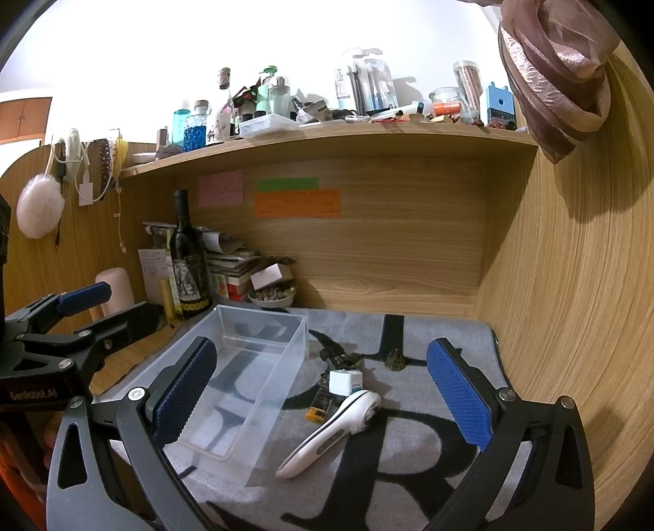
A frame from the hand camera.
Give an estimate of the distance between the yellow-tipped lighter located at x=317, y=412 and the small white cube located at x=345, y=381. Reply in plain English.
Around 5.4 cm.

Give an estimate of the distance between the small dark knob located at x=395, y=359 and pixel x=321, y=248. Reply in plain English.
Around 30.1 cm.

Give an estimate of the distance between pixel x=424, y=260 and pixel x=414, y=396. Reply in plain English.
Around 30.3 cm.

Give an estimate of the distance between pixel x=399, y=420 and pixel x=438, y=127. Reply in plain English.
Around 36.4 cm.

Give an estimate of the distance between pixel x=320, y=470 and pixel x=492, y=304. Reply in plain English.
Around 40.8 cm.

